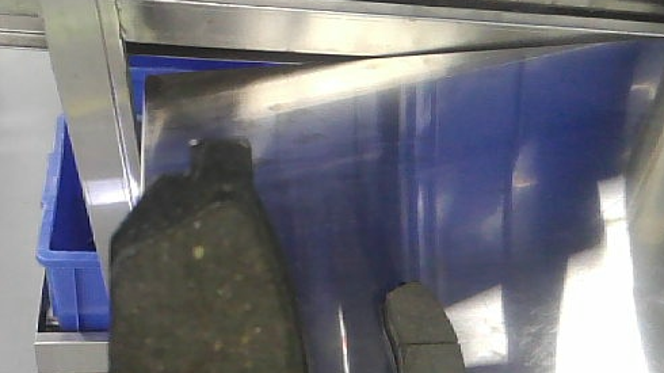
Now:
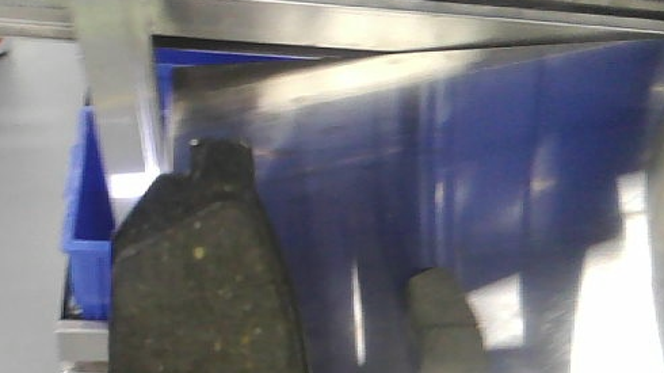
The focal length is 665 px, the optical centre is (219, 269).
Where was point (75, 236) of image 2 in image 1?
[51, 247]
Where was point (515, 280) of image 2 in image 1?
[495, 293]
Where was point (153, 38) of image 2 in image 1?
[127, 45]
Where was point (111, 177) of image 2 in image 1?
[89, 184]
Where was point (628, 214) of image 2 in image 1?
[608, 222]
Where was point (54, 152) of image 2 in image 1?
[33, 159]
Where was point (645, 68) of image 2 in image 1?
[625, 71]
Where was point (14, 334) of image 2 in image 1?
out of view
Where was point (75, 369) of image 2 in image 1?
out of view
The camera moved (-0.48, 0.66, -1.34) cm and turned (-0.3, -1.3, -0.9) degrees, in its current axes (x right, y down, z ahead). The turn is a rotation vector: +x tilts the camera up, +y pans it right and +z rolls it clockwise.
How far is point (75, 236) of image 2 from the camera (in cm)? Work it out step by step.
In image 1: (51, 247)
Lens distortion: small
Corrected for the turn = (51, 247) rotated by (0.3, 1.3, 0.9) degrees = (67, 241)
Disparity in x = 67 − 75 = -8 px, too small to triangulate
Depth by eye ≈ 95.7 cm
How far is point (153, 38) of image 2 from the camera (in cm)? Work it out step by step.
In image 1: (127, 45)
Lens distortion: small
Corrected for the turn = (127, 45) rotated by (0.3, 1.3, 0.9) degrees = (146, 40)
Disparity in x = 146 − 153 = -7 px, too small to triangulate
Depth by eye ≈ 62.2 cm
